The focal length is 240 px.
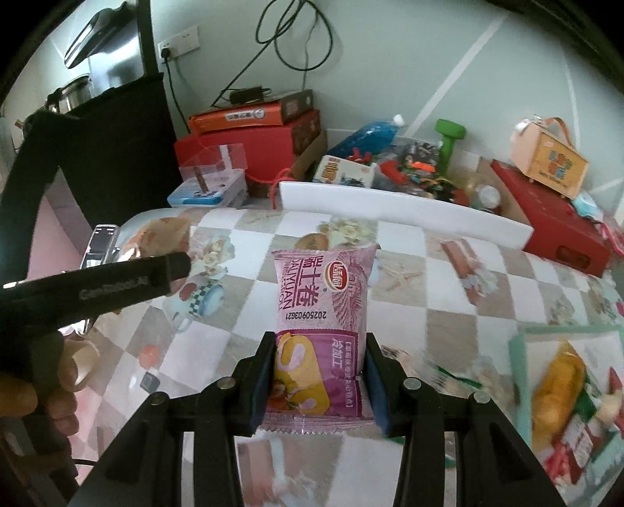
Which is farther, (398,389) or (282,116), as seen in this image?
(282,116)

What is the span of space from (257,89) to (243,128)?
0.097m

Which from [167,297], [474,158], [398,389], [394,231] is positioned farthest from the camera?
[474,158]

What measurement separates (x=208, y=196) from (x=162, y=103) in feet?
1.031

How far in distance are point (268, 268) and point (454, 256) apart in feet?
0.735

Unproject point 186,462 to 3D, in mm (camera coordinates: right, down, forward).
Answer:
(-109, 158, 134)

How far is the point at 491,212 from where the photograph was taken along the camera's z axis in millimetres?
334

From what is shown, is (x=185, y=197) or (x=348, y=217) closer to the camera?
(x=348, y=217)

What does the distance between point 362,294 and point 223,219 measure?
0.270 metres

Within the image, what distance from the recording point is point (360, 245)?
10.79 inches

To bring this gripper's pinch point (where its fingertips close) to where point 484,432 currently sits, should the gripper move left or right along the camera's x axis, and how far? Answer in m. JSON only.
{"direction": "right", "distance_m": 0.048}

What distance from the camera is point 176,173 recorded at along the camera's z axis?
1.559ft

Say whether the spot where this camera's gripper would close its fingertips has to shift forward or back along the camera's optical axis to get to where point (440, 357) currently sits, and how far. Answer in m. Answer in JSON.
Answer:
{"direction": "forward", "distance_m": 0.063}

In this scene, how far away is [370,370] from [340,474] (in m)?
0.121

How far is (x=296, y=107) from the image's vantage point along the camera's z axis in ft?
1.317

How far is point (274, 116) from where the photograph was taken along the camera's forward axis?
0.364 meters

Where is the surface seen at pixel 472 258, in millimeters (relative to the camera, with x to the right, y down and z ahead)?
(196, -21, 256)

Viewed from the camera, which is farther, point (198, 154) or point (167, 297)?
point (198, 154)

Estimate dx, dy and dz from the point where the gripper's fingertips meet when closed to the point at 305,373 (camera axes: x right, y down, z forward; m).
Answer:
(-0.005, 0.001, -0.042)

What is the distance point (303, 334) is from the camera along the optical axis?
0.096 m

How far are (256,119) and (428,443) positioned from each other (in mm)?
493

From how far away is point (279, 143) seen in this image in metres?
0.392

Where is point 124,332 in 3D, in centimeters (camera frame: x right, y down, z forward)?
(-22.8, 6.8, 21.2)

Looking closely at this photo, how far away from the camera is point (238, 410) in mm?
66

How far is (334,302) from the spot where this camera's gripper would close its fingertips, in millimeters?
38

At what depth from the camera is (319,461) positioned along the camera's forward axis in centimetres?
14.2

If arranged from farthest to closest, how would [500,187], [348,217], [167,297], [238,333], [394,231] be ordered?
[500,187] > [348,217] > [394,231] > [167,297] > [238,333]
